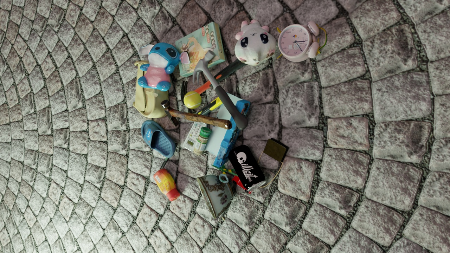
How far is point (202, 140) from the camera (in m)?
1.200
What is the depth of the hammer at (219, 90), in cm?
109.1
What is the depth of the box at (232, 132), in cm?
115.1
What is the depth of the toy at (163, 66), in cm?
121.3
